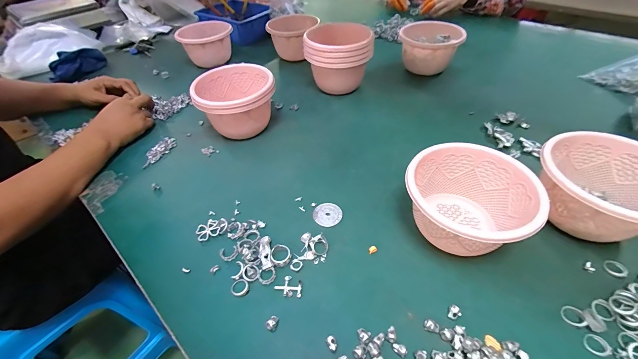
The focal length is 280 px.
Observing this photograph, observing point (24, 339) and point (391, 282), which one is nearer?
point (391, 282)

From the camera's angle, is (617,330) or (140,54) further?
(140,54)

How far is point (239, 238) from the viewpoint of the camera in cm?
39.4

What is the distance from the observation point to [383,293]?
0.34 metres

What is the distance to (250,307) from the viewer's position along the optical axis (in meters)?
0.34

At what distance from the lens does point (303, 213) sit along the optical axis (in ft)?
1.40

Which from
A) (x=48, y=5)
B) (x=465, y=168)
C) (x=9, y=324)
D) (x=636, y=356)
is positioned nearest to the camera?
(x=636, y=356)

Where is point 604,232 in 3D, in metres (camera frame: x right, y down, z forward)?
(0.338, 0.063, 0.335)

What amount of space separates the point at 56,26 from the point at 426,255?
1155mm

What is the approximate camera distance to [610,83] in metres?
0.61

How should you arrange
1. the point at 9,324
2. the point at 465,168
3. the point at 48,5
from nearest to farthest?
the point at 465,168 → the point at 9,324 → the point at 48,5

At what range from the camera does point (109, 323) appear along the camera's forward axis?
0.99 m

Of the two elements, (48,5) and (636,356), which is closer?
(636,356)

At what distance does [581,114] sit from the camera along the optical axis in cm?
55.9

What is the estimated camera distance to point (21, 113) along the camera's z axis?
61.9 cm

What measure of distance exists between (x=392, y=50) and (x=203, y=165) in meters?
0.63

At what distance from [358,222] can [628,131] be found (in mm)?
537

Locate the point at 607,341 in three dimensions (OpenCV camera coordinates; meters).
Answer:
(0.291, 0.164, 0.285)

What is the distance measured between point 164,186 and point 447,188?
1.505 ft

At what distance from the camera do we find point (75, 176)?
0.46 meters

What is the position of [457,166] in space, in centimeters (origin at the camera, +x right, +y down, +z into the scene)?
(19.8, -1.9, 40.2)

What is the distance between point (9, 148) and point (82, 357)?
0.80m

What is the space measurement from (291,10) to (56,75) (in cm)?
67.9
